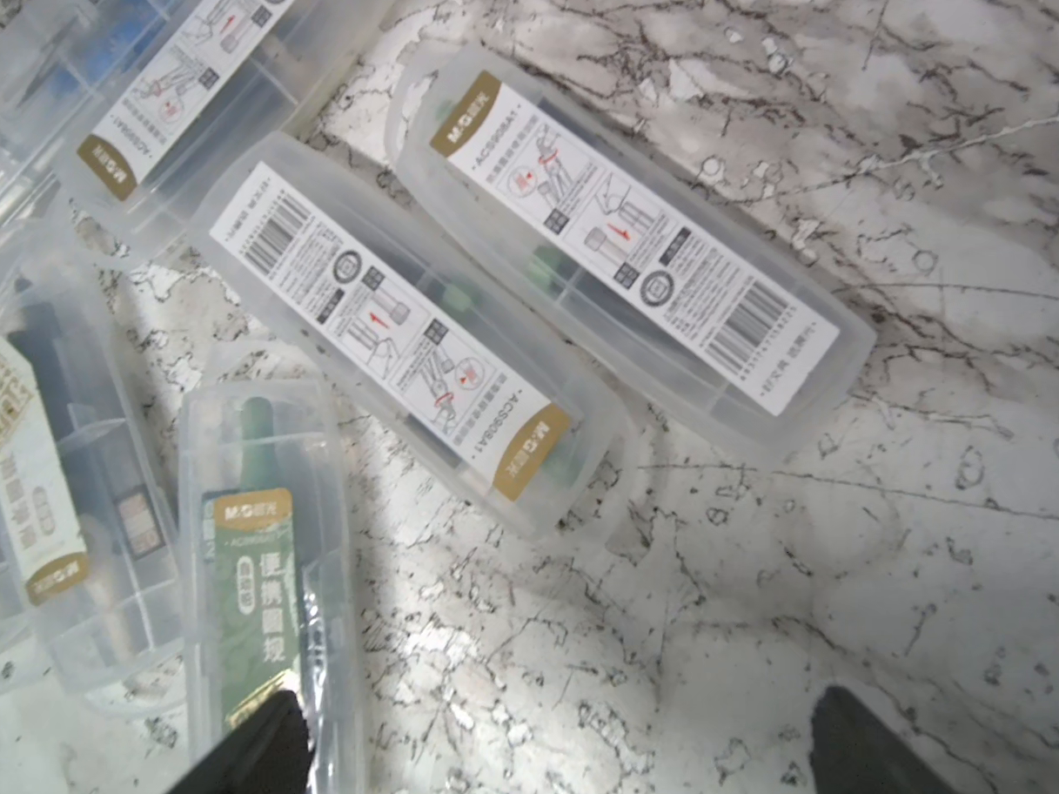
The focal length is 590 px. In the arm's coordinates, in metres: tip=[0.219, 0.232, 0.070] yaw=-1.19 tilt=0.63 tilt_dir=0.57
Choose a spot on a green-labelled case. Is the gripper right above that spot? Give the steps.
Green-labelled case: at (258, 561)
Where the gripper would land: (593, 641)
Offset right in the image ≈ -0.085 m
Offset up in the image ≈ 0.020 m
Image right, in the arm's axes = (cos(yaw), sin(yaw)) = (cos(-1.19), sin(-1.19)) = (0.372, -0.928)
Image up, in the arm's axes = (-sin(yaw), cos(yaw)) = (0.928, 0.372)
Move = offset right × image right + offset up × image up = -0.085 × (0.372, -0.928) + 0.020 × (0.928, 0.372) = (-0.013, 0.086) m
Goal = tip + move = (0.219, 0.232) + (-0.013, 0.086) = (0.206, 0.318) m
Length of the move = √((-0.013)² + 0.086²) = 0.087 m
Lined up (within 0.02 m)? 0.087 ≥ 0.02, so no
